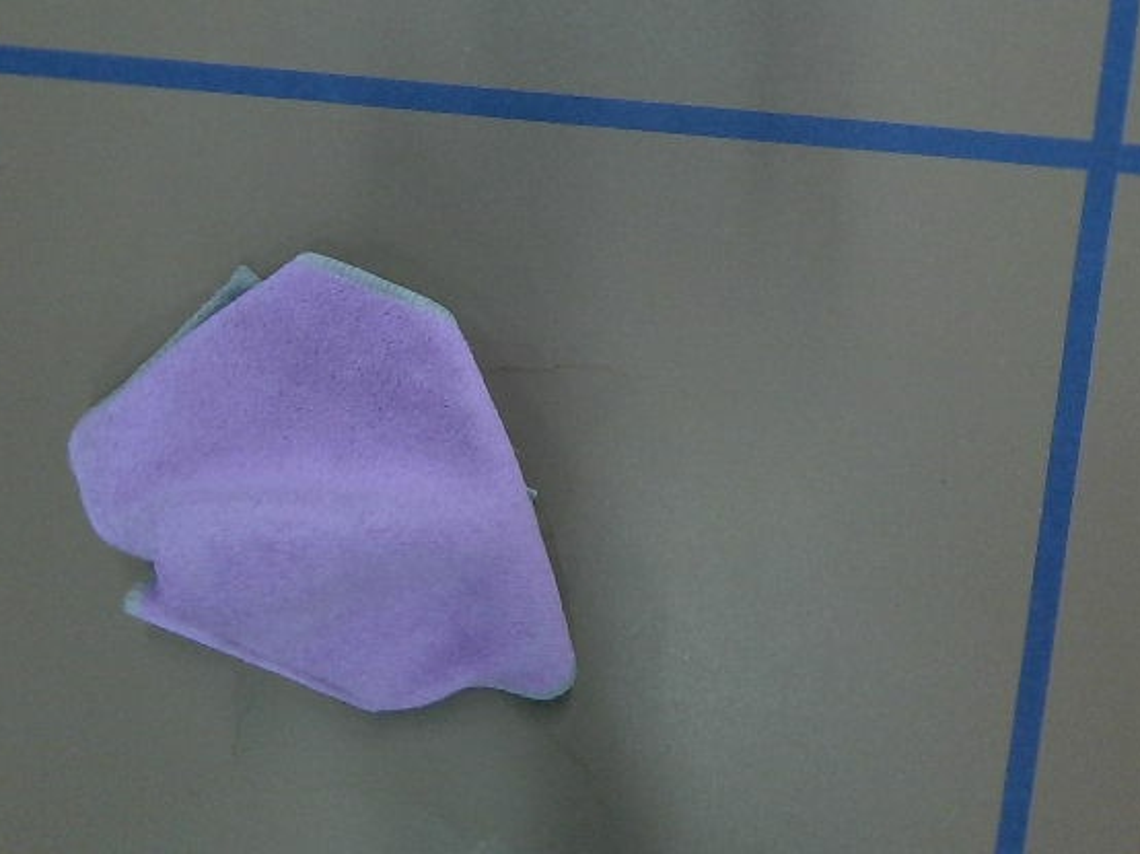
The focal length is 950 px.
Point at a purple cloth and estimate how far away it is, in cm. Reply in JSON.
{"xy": [332, 507], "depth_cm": 28.5}
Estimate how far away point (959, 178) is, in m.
0.330
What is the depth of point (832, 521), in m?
0.339
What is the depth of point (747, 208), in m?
0.335
